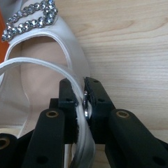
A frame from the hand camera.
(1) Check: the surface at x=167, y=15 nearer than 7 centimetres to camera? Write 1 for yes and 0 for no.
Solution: 0
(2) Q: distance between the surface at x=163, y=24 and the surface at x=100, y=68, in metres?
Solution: Around 0.078 metres.
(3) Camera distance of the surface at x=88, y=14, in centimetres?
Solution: Around 18.5 centimetres.
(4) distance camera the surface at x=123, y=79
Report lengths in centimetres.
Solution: Around 15.7 centimetres.
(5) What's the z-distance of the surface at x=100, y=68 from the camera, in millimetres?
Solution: Around 164 millimetres.
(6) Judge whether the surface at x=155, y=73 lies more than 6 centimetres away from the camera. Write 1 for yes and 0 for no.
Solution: 1
